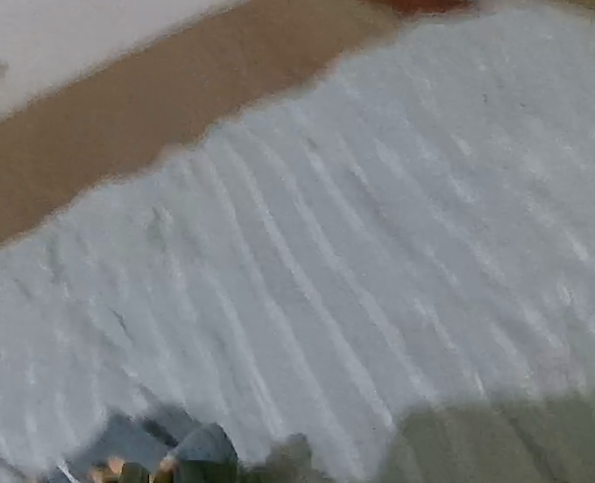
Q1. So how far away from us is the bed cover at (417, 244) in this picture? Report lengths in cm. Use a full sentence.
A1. The camera is separated from the bed cover at (417, 244) by 28.5 cm.

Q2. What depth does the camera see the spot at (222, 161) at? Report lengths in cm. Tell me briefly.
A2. The spot at (222, 161) sits 41.4 cm from the camera.

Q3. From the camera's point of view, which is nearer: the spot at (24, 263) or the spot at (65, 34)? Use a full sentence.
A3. Looking at the spot at (24, 263) and the spot at (65, 34), what sits nearer the lens is the spot at (24, 263).

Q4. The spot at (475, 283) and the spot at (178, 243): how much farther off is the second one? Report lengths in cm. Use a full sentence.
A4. Measured from the camera, the spot at (178, 243) sits behind the spot at (475, 283) by 9.8 cm.

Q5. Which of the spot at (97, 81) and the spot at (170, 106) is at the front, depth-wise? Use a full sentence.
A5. Between the spot at (170, 106) and the spot at (97, 81), the nearer to the camera turns out to be the spot at (170, 106).

